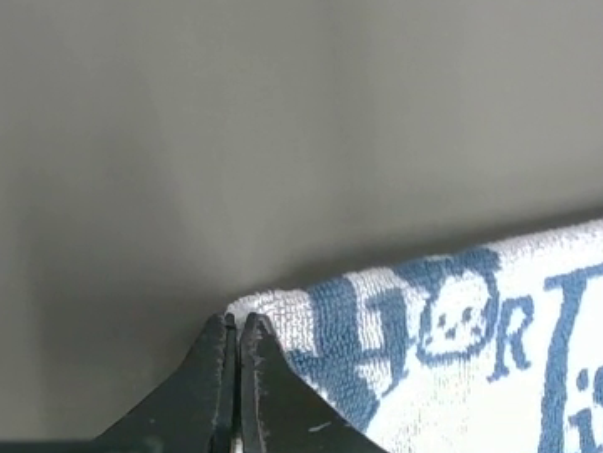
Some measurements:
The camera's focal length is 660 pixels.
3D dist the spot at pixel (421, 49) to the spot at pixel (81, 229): 9.9 centimetres
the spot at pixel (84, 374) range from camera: 13.6 centimetres
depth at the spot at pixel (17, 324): 12.8 centimetres
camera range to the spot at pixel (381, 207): 17.2 centimetres
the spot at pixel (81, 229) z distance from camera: 13.3 centimetres
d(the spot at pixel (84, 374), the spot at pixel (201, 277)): 3.3 centimetres
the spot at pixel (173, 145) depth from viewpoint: 14.2 centimetres
